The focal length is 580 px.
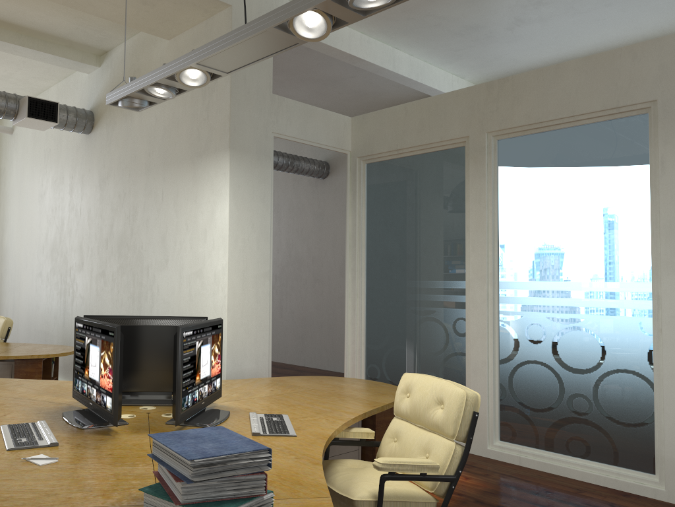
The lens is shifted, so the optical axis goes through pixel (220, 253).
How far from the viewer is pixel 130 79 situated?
4.45 meters

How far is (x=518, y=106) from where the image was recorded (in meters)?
5.17

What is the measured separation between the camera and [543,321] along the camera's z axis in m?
5.00

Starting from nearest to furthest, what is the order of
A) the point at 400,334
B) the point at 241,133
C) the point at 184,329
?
1. the point at 184,329
2. the point at 241,133
3. the point at 400,334

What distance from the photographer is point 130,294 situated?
6.75 m

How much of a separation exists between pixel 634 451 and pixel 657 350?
0.80 metres

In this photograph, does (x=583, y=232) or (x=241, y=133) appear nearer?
(x=583, y=232)

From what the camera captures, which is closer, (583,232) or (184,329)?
(184,329)

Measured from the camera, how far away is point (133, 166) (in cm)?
683

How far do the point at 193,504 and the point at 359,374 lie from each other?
15.9 feet

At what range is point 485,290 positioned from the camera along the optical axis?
5322mm

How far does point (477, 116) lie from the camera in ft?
17.9

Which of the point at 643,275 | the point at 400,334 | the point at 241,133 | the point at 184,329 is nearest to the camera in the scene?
the point at 184,329

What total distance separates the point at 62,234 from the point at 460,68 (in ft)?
19.3

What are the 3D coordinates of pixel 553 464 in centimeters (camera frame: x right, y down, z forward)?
(274, 173, 481)

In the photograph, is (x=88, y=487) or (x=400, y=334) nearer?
(x=88, y=487)

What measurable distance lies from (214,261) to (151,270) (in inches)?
44.1

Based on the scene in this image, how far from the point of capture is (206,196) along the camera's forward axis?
225 inches

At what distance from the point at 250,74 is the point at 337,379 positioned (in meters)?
2.97

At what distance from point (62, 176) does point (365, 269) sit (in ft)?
14.8

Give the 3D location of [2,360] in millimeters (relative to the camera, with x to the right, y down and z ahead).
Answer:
(-2330, 1146, 6255)

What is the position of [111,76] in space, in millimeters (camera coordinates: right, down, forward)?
(-1372, -2219, 7356)

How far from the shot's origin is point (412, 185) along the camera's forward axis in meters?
6.04
